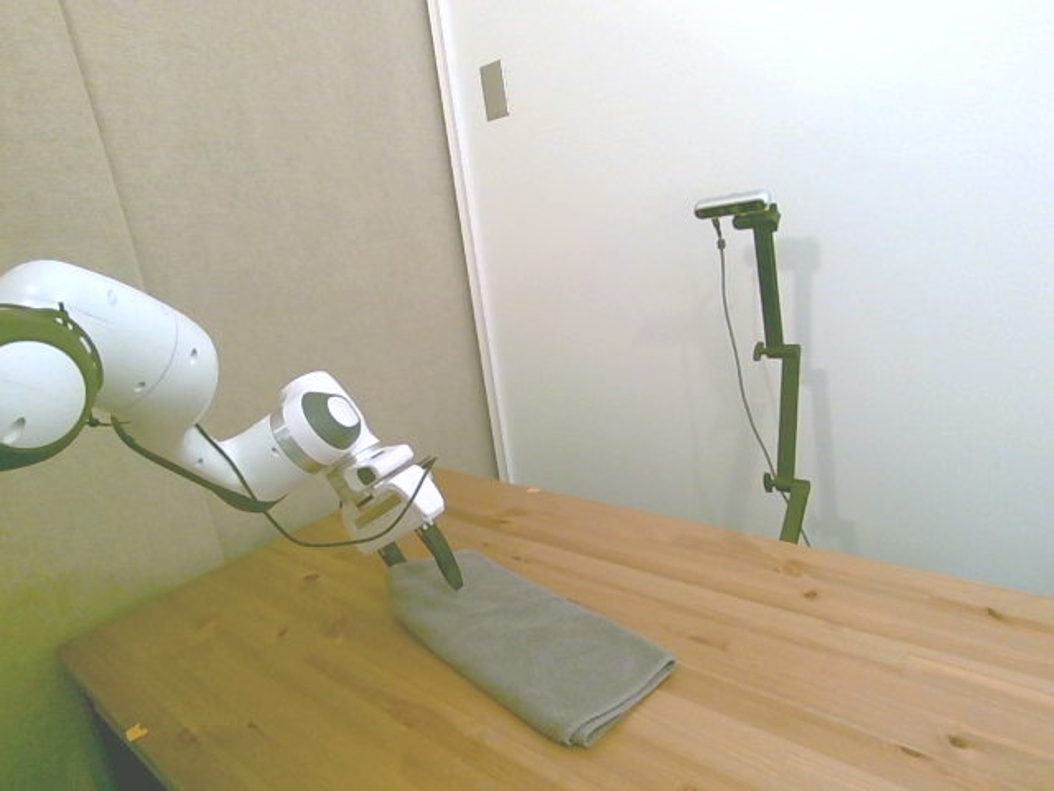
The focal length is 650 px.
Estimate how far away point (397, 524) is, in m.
0.867
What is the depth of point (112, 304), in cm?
52.5
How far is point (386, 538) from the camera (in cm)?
89.7
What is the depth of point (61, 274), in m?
0.502
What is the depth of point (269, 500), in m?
0.800
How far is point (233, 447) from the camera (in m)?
0.785
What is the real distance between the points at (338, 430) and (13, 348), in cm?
39.7
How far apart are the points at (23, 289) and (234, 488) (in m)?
0.342
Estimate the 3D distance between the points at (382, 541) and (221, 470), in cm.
24.8
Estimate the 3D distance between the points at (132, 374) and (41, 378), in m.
0.132
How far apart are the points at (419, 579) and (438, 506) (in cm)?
15.7
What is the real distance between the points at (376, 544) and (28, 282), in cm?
54.6
